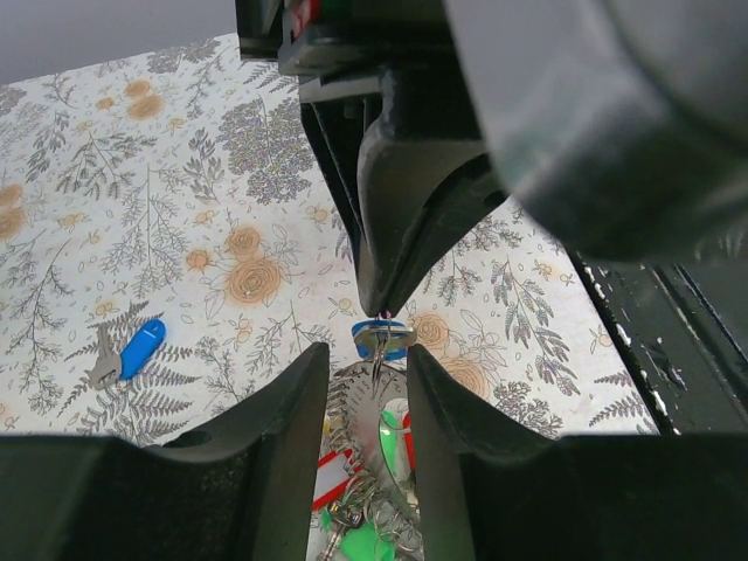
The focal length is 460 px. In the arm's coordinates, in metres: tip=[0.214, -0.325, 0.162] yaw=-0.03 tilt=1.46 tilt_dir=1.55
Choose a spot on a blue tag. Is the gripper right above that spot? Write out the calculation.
Blue tag: at (146, 339)
Spot straight below the gripper: (402, 454)
Gap right in the picture ≈ -0.183 m
Gap up in the picture ≈ 0.085 m
Picture right, in the arm's axes = (cos(yaw), sin(yaw)) = (cos(-0.03), sin(-0.03)) = (1.000, -0.030)
Picture up, in the arm's axes = (-sin(yaw), cos(yaw)) = (0.030, 1.000)
Move = gap right × picture right + gap up × picture up = -0.183 × (1.000, -0.030) + 0.085 × (0.030, 1.000) = (-0.180, 0.090) m
Goal = tip + move = (0.214, -0.325) + (-0.180, 0.090) = (0.034, -0.235) m
Distance to move = √((-0.180)² + 0.090²) = 0.201 m
Lined up (within 0.02 m)? 0.201 ≥ 0.02, so no
